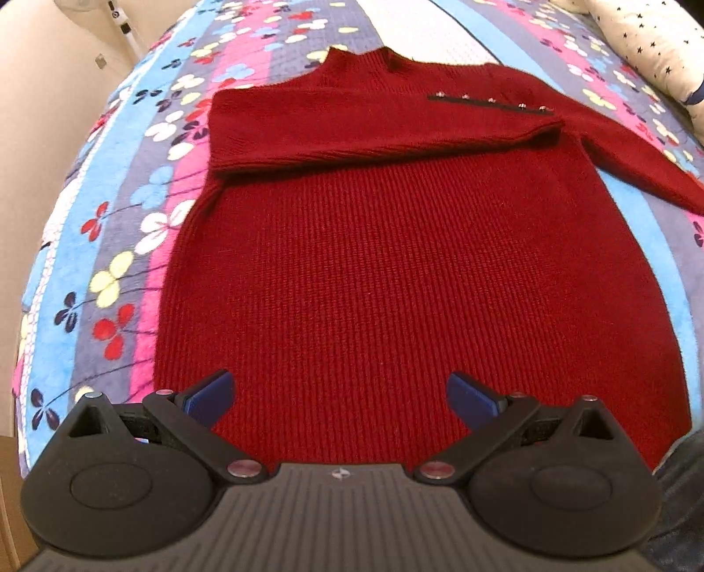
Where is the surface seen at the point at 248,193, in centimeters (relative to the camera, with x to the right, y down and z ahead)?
(-9.8, -10.4, 31.9)

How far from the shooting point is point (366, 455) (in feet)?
0.711

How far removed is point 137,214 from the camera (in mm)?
343

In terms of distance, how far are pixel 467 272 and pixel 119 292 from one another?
1.154 feet

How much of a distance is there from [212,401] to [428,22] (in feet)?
2.611

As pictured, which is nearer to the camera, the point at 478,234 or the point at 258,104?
the point at 478,234

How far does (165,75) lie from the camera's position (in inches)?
20.21

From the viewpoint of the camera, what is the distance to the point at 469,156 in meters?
0.315

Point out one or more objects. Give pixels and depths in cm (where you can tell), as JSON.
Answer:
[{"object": "pillow", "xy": [650, 48]}, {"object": "flowered blanket", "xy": [110, 246], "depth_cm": 32.7}, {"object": "dark red knitted sweater", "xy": [396, 273], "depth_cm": 26.9}]

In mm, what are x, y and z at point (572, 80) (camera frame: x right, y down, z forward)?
(461, -429, 429)

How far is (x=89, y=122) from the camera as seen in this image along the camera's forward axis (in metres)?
1.173

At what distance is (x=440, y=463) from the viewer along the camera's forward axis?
0.063 metres

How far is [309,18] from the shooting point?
56.4 centimetres

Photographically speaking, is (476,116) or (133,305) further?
(476,116)

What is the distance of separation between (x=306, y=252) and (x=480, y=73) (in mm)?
374

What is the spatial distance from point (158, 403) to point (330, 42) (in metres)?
0.651

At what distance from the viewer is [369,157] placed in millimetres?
315

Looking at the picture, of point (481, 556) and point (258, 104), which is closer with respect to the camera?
point (481, 556)
